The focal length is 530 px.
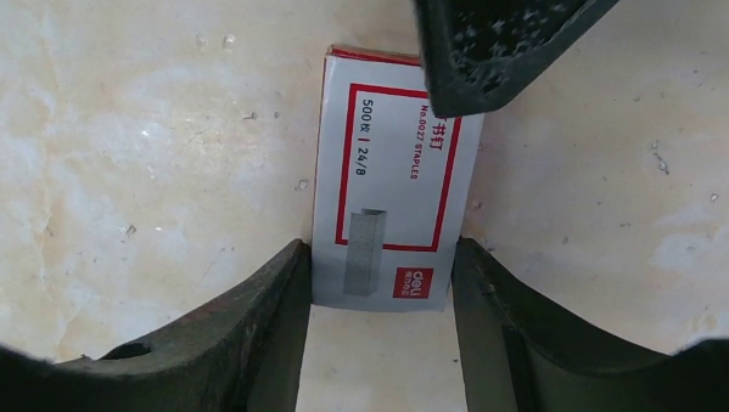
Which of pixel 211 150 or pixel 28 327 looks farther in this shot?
pixel 28 327

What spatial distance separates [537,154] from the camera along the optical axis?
138mm

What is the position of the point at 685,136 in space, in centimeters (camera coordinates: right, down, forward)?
(8.7, -1.9, 13.5)

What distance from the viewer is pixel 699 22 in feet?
0.40

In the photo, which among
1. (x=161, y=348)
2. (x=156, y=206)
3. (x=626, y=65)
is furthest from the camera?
(x=156, y=206)

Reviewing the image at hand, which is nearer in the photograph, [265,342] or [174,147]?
[265,342]

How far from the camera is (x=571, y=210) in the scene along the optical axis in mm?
145

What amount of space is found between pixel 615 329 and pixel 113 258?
15.3 centimetres

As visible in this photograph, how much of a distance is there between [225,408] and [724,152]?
0.14 metres

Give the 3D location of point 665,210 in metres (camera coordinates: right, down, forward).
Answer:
(0.086, 0.001, 0.145)

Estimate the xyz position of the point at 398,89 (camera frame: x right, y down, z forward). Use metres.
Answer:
(0.008, -0.027, 0.119)

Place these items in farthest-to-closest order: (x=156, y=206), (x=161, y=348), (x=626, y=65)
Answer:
(x=156, y=206)
(x=626, y=65)
(x=161, y=348)

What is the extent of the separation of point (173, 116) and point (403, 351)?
0.10 meters

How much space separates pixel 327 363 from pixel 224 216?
5.9 cm

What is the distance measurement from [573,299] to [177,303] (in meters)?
0.12

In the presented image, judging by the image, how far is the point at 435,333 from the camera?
0.542 feet

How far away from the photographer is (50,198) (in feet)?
0.49

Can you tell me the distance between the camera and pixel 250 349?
0.277 feet

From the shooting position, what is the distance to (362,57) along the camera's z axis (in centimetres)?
11.7

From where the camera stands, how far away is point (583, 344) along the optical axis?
75 mm

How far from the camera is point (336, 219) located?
5.30 inches

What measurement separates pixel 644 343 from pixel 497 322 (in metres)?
0.11

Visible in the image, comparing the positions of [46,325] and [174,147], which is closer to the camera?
[174,147]
